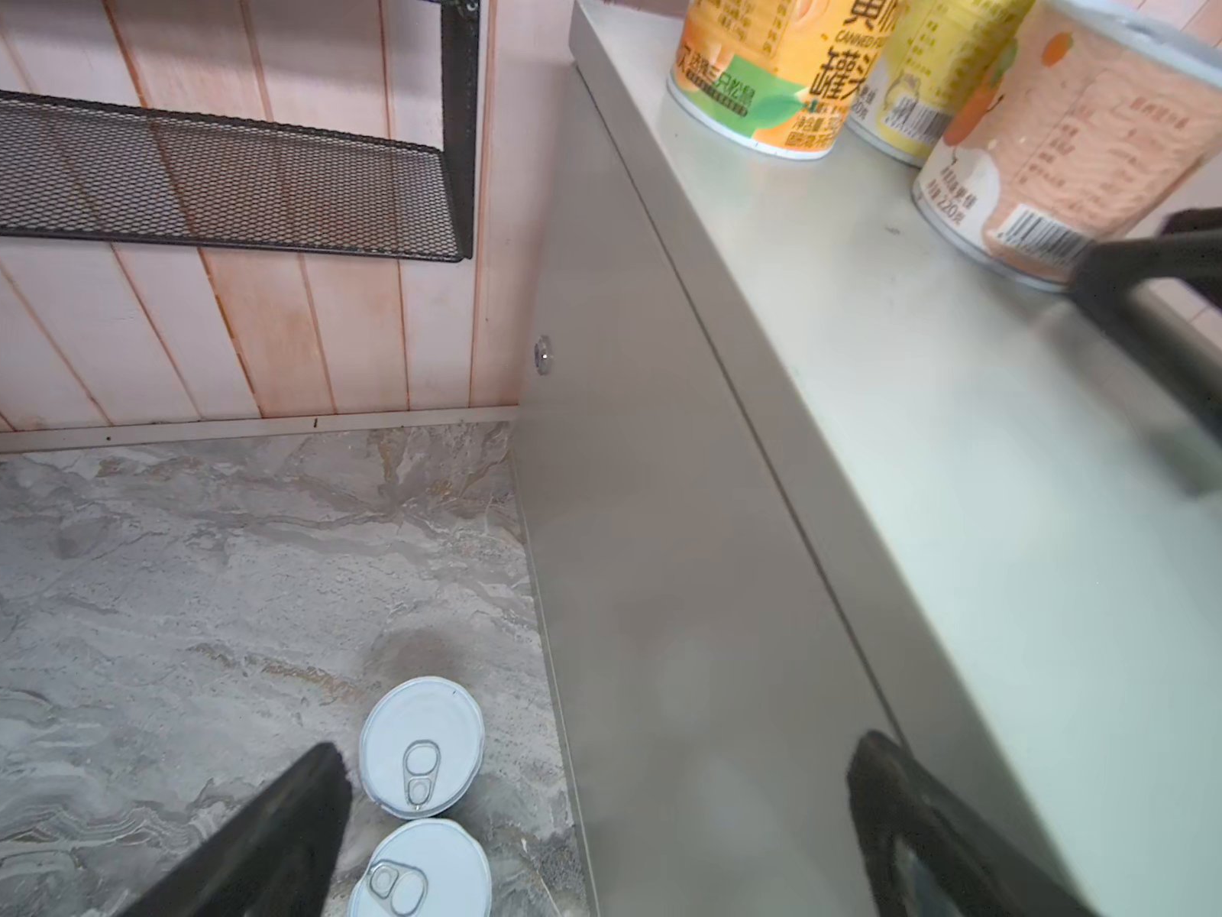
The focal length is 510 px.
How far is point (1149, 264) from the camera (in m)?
0.138
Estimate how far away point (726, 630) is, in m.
0.162
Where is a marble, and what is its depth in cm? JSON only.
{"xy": [150, 616], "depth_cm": 37.7}
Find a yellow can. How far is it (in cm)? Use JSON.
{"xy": [772, 65], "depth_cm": 17.6}
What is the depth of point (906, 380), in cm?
13.6
